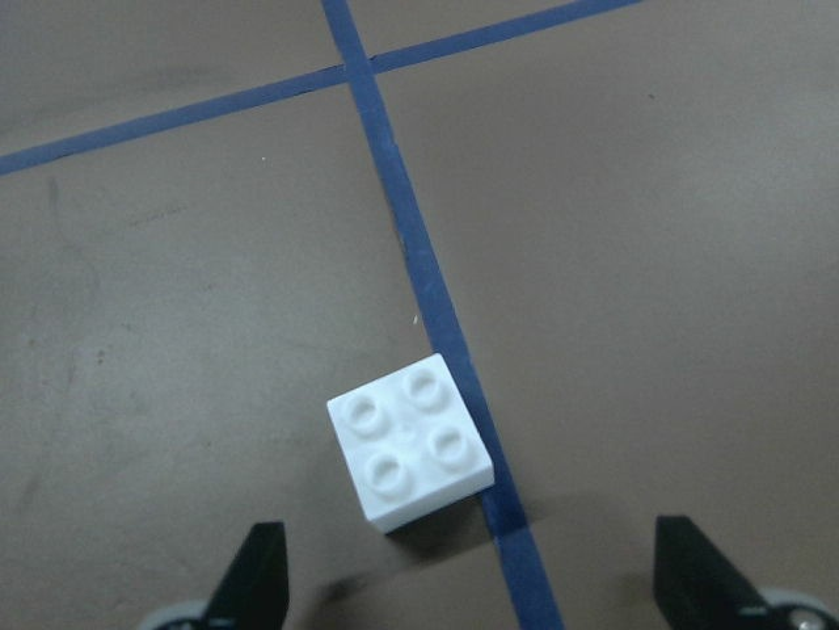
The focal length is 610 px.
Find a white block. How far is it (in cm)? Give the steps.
Location: (414, 453)
Endpoints: (379, 378), (437, 508)
Size in pixels = √((437 − 379)² + (508 − 378)²) = 142 px
Physical size ≈ 3.4 cm
Depth = focal length × physical size / size in pixels = 610 × 3.4 / 142 = 14.6 cm
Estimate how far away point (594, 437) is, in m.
0.161
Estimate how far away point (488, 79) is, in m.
0.226
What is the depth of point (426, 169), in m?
0.209
